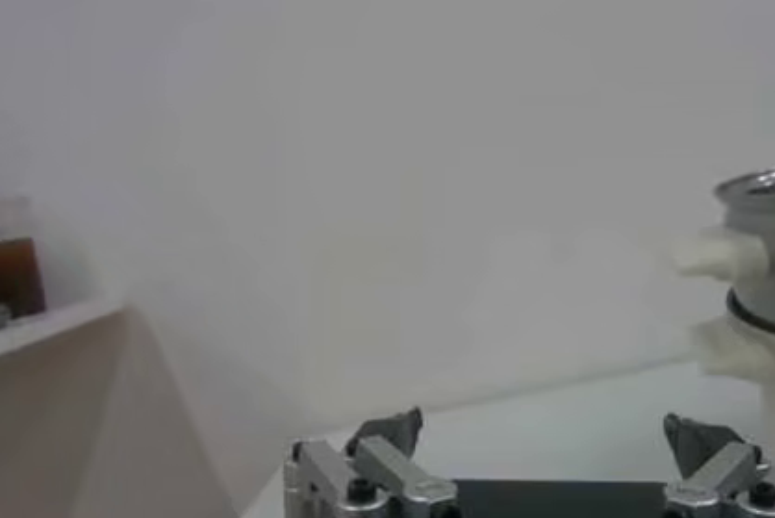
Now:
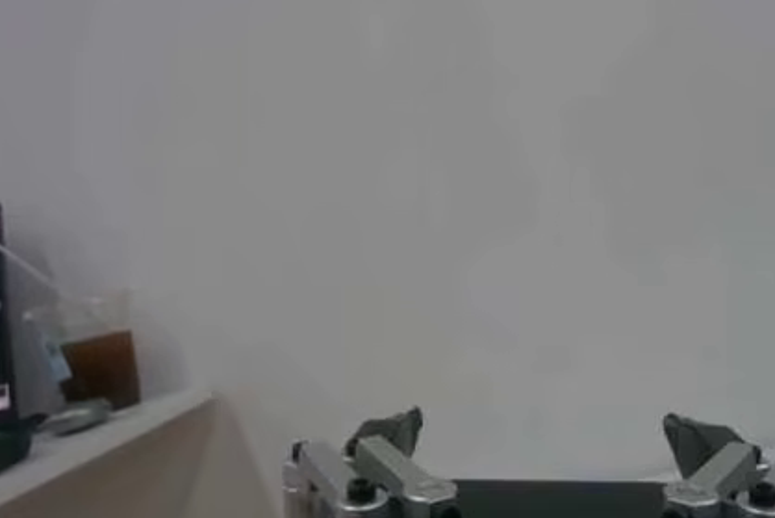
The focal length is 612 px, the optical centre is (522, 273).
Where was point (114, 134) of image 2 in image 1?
[4, 31]
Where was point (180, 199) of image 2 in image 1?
[82, 105]
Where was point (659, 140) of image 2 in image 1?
[569, 68]
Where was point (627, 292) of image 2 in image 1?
[533, 217]
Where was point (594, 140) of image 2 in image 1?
[506, 65]
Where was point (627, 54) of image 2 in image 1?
out of view
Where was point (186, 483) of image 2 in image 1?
[97, 392]
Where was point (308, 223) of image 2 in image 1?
[218, 136]
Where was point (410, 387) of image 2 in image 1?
[322, 302]
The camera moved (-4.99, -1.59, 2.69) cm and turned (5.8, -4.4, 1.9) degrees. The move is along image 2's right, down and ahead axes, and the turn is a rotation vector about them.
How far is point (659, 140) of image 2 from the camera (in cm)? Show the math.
In image 1: (569, 68)
Lens distortion: small
With the camera's turn undone = (569, 68) rotated by (-5.8, 4.4, -1.9) degrees = (609, 131)
Disparity in x = 609 - 659 = -50 px
Pixels from centre = 609 - 522 = 87 px
Depth = (focal length · move right - pixels from centre · move ahead) / disparity = (612 · (-4.99) - 87 · 2.69) / (-50) = (-3053.88 - 234.03) / (-50) = -3287.91 / (-50) = 65.8 cm
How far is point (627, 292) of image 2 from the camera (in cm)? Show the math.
In image 1: (533, 217)
Lens distortion: small
With the camera's turn undone = (533, 217) rotated by (-5.8, 4.4, -1.9) degrees = (579, 278)
Disparity in x = 579 - 627 = -48 px
Pixels from centre = 579 - 522 = 57 px
Depth = (focal length · move right - pixels from centre · move ahead) / disparity = (612 · (-4.99) - 57 · 2.69) / (-48) = (-3053.88 - 153.33) / (-48) = -3207.21 / (-48) = 66.8 cm
